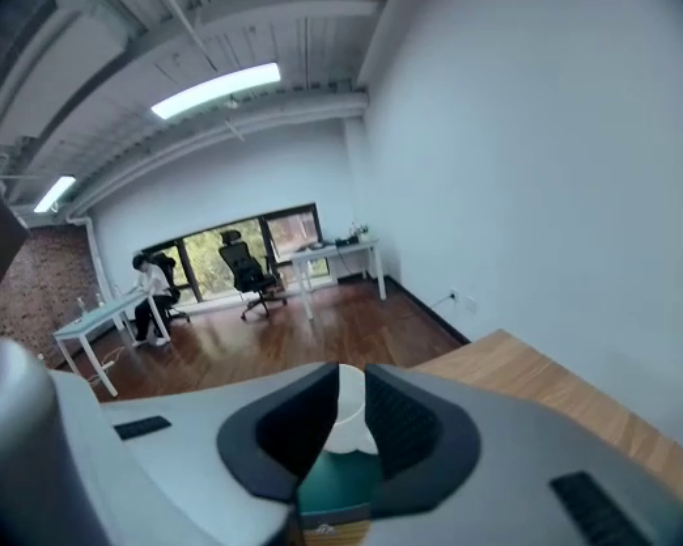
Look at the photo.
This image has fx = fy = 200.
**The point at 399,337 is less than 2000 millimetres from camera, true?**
yep

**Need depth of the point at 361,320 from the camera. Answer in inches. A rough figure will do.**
83 inches

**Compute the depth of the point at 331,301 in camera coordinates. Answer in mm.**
2682 millimetres

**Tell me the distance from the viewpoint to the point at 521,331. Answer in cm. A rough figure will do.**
79 centimetres

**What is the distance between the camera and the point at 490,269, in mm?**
953 millimetres

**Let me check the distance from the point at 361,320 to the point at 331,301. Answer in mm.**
692 millimetres

